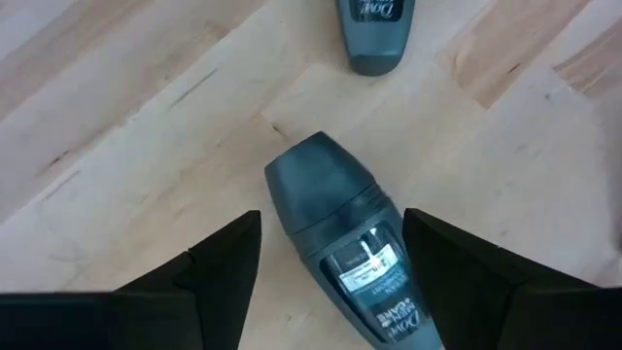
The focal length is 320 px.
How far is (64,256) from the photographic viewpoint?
15.3 cm

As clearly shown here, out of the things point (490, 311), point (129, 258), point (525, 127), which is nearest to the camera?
point (490, 311)

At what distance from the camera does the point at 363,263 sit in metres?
0.124

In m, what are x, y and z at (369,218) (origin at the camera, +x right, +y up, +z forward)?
(0.024, -0.018, 0.125)

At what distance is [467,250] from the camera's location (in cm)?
7.4

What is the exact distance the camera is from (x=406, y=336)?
0.130 m

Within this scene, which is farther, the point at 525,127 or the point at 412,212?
the point at 525,127

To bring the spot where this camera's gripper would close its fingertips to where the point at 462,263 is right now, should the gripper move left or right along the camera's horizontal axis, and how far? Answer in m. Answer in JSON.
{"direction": "right", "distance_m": 0.026}

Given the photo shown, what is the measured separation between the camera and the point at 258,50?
176 millimetres

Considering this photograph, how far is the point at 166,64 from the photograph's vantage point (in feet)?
0.565

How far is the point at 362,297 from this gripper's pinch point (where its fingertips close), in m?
0.036

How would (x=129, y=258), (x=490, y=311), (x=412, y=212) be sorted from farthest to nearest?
1. (x=129, y=258)
2. (x=412, y=212)
3. (x=490, y=311)

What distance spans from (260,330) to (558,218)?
0.166 m

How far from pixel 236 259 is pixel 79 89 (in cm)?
15.2

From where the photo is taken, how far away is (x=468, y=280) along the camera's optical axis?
0.238ft

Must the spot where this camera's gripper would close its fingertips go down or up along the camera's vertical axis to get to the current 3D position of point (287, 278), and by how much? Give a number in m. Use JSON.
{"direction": "down", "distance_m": 0.034}

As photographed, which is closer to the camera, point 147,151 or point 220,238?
point 220,238

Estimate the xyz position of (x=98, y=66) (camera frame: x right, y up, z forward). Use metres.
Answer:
(-0.114, 0.057, 0.170)

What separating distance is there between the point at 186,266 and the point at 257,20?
15.5cm

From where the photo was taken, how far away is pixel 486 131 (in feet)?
0.572

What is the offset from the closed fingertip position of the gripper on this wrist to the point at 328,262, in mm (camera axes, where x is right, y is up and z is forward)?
(-3, -17, 16)

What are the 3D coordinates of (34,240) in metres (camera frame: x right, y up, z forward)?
(-0.134, -0.033, 0.153)

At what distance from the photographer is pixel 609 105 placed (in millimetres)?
181

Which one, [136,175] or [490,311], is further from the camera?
[136,175]

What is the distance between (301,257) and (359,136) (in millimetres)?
74

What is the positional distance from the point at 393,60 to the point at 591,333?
0.143 m

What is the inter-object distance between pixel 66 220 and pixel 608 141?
0.293m
